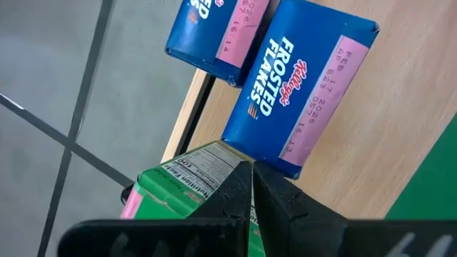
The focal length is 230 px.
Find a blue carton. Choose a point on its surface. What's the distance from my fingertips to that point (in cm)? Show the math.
Where the fingertips would meet: pixel (251, 171), depth ~ 11.0 cm
Blue carton: pixel (316, 43), depth ~ 8.8 cm
Ahead = object depth - fingertip depth = 8.8 - 11.0 = -2.2 cm
Right of the fingertips ~ 2.3 cm
Down from the fingertips ~ -5.2 cm
Straight-line distance = sqrt(ahead**2 + right**2 + down**2) = sqrt((-2.2)**2 + 2.3**2 + (-5.2)**2) = 6.1 cm
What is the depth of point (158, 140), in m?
1.283
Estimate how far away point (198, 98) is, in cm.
27.1
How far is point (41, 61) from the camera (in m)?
1.490
